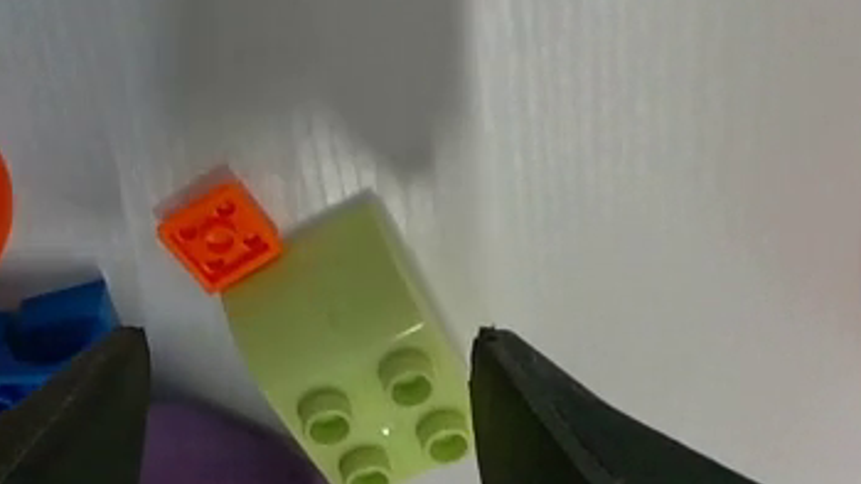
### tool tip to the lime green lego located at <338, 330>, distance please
1.8 cm

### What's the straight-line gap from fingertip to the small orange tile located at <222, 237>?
3.1 cm

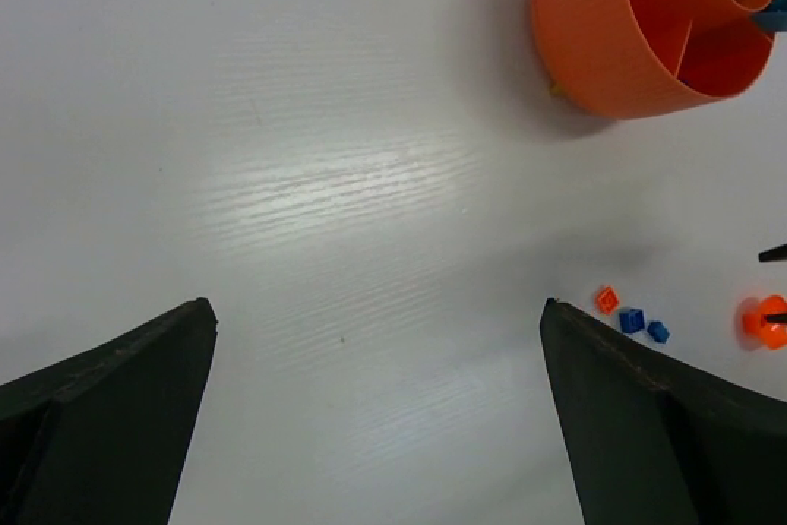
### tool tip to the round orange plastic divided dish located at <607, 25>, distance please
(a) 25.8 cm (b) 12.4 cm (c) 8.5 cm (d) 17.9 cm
(a) 25.8 cm

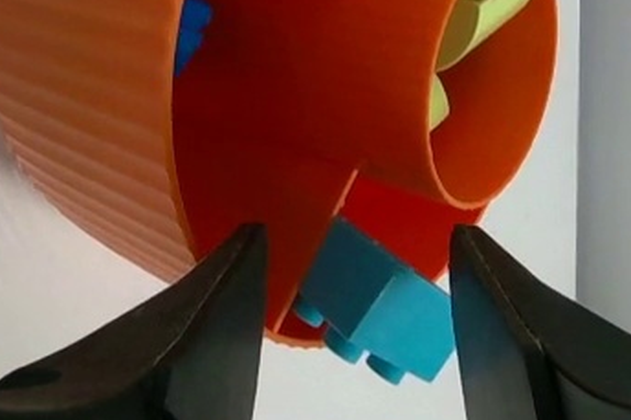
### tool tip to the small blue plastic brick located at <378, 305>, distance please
1.8 cm

